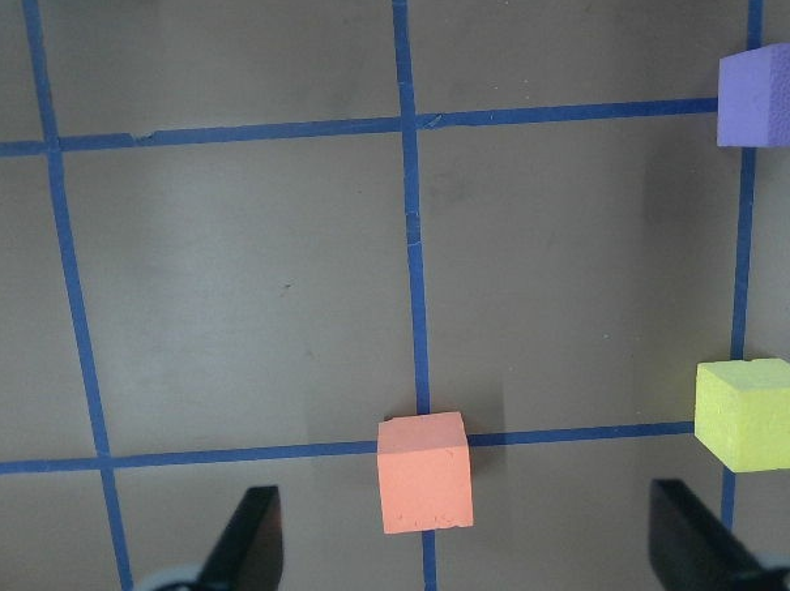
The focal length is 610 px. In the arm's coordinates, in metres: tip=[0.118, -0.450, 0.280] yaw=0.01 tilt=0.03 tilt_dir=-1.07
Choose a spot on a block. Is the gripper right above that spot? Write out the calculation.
Block: pixel (760, 409)
Spot straight below the gripper: (428, 303)
Offset right in the picture ≈ 0.215 m
Offset up in the picture ≈ -0.067 m
Picture right, in the arm's axes = (cos(yaw), sin(yaw)) = (cos(0.01), sin(0.01)) = (1.000, 0.010)
Picture up, in the arm's axes = (-sin(yaw), cos(yaw)) = (-0.010, 1.000)
Move = offset right × picture right + offset up × picture up = 0.215 × (1.000, 0.010) + (-0.067) × (-0.010, 1.000) = (0.216, -0.065) m
New position = tip + move = (0.118, -0.450) + (0.216, -0.065) = (0.334, -0.515) m
Length of the move = √(0.216² + (-0.065)²) = 0.226 m
Lined up (within 0.02 m)? 0.226 ≥ 0.02, so no
